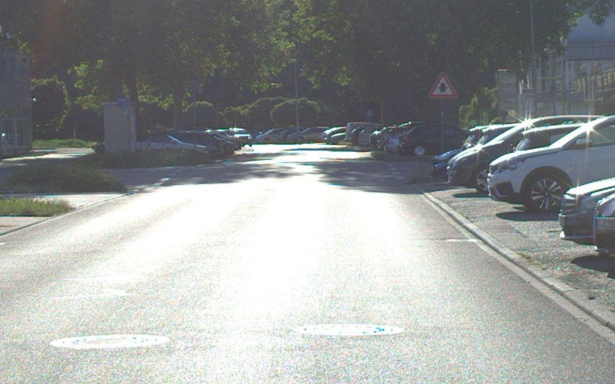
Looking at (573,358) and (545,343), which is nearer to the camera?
(573,358)

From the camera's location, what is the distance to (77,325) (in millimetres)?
16236

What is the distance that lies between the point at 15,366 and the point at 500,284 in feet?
27.4

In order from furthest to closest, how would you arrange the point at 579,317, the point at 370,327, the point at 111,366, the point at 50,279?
the point at 50,279 → the point at 579,317 → the point at 370,327 → the point at 111,366

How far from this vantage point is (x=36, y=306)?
60.7 ft

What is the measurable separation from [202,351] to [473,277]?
26.7ft

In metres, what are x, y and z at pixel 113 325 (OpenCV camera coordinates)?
(-1.56, 1.07, 16.04)

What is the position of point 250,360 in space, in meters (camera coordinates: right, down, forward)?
(-0.39, 1.13, 13.51)

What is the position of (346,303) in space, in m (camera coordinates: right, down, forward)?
(0.36, 1.02, 18.25)

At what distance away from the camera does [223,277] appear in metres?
21.3

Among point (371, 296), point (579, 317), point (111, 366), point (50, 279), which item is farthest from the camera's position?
point (50, 279)

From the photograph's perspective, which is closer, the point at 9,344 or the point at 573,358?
the point at 573,358

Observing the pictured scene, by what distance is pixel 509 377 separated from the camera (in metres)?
12.5

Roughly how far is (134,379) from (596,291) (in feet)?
26.2

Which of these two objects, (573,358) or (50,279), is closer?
(573,358)

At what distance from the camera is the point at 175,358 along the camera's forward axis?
13.5m

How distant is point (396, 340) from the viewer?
15050 mm

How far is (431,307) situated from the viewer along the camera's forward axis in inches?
702

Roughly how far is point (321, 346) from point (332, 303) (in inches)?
150

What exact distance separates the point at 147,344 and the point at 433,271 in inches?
340

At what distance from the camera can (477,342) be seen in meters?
14.8

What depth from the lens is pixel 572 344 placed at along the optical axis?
48.1 ft

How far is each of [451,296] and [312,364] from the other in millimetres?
5938
